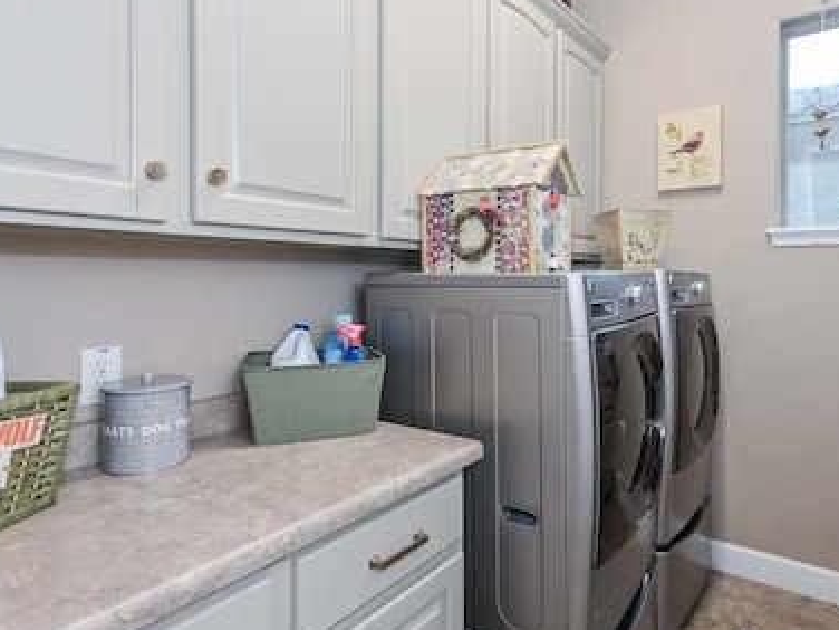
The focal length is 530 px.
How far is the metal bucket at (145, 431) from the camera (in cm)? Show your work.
Endpoints: (144, 373), (144, 474)
True size ≈ 19.3 cm
Size in the image = 474 − 373 = 101 px
Distance = focal length × true size / size in the image = 530 × 19.3 / 101 = 101.3 cm
